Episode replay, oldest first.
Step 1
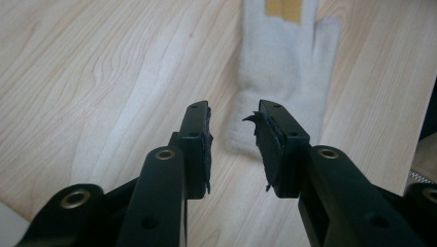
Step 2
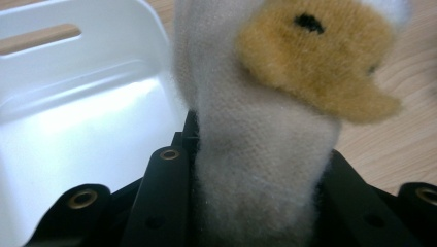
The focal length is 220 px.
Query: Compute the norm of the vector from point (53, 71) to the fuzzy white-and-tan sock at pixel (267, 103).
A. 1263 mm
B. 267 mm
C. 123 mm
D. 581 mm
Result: B.
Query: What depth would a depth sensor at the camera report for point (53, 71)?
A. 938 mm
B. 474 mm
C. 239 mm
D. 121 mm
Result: C.
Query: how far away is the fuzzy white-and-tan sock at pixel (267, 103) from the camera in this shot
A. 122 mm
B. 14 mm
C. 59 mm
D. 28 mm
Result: C.
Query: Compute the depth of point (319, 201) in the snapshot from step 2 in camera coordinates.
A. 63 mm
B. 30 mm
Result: A.
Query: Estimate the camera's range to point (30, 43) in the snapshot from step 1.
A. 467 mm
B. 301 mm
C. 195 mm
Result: C.
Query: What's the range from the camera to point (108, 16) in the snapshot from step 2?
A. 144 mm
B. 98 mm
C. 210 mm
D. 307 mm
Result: C.
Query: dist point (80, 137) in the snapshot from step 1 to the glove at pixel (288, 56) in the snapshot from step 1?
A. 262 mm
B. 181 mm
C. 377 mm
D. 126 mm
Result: B.
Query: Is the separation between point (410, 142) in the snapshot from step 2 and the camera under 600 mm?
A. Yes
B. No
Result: A.
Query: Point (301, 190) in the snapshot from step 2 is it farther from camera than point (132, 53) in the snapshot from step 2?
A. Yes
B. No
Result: B.
